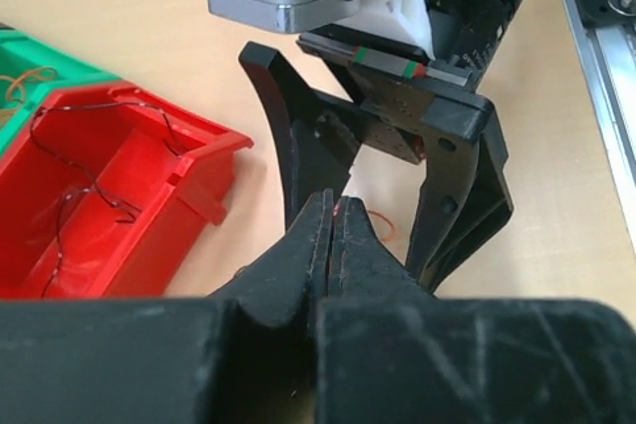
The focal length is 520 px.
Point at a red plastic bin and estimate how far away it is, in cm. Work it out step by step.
Position in the image: (25, 181)
Opposite edges: (7, 152), (167, 283)
Size in the image = √((167 − 7)² + (283 − 152)²) = 207 px
True size ≈ 12.9 cm
Distance = focal length × true size ÷ size in the image = 520 × 12.9 ÷ 207 = 32.4 cm
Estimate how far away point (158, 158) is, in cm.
39.1
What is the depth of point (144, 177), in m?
0.387
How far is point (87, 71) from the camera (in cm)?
38.8
